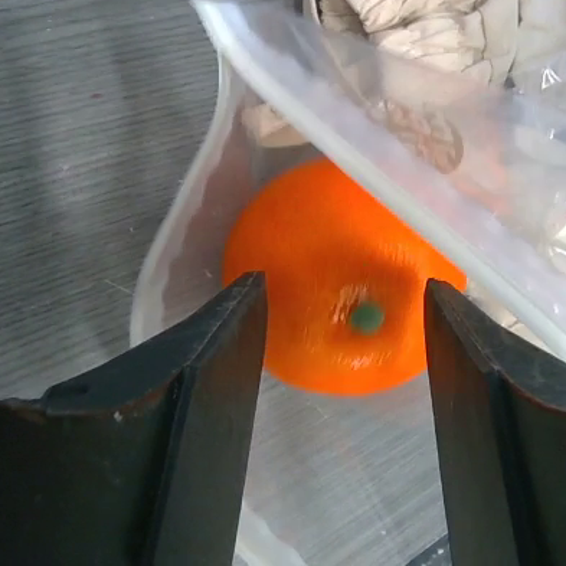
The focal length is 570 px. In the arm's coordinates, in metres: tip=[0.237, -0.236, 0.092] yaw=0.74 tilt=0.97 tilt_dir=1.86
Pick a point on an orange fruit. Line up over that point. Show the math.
Orange fruit: pixel (346, 270)
Going straight down, the gripper lands at: (336, 285)
Error right in the picture ≈ 0.003 m
Error up in the picture ≈ 0.004 m
Picture right, in the arm's axes = (cos(yaw), sin(yaw)) = (cos(0.74), sin(0.74)) = (0.738, 0.674)
Picture up, in the arm's axes = (-sin(yaw), cos(yaw)) = (-0.674, 0.738)
Move = error right · picture right + error up · picture up = 0.003 · (0.738, 0.674) + 0.004 · (-0.674, 0.738) = (0.000, 0.005) m
Goal = tip + move = (0.237, -0.236) + (0.000, 0.005) = (0.237, -0.231) m
Length of the move = √(0.000² + 0.005²) = 0.005 m
Lined up to begin with (within 0.02 m)? 0.005 < 0.02, so yes
